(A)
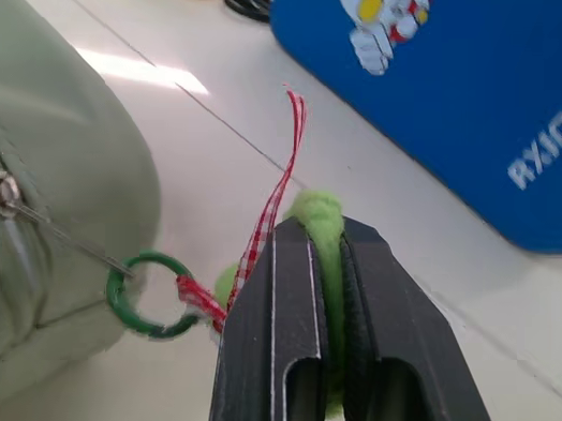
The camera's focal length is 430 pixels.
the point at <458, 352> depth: 62 mm.
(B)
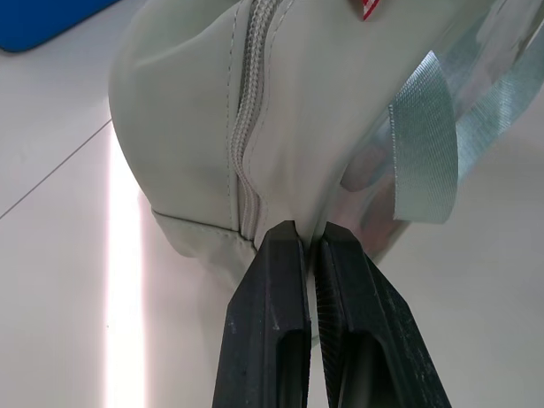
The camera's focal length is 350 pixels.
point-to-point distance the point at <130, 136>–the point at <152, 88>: 22 mm.
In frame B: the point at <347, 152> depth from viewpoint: 77 mm.
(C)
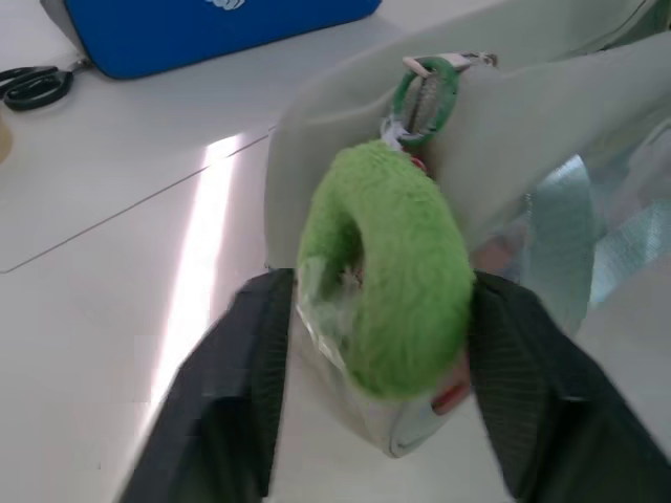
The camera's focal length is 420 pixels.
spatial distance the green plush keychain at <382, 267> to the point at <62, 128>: 365 mm.
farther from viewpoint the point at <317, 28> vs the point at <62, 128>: The point at <317, 28>.
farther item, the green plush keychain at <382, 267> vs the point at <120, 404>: The point at <120, 404>.
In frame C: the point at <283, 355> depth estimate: 84 mm.
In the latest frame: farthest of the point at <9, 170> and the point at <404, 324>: The point at <9, 170>.
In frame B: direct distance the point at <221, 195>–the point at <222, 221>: 14 mm.
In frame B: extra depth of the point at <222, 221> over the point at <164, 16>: 26 mm.
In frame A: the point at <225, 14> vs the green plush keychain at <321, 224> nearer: The green plush keychain at <321, 224>.
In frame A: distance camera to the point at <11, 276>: 101 mm.
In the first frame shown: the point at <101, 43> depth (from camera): 368 mm.
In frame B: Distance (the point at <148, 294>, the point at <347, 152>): 185 mm.
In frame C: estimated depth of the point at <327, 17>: 486 mm.
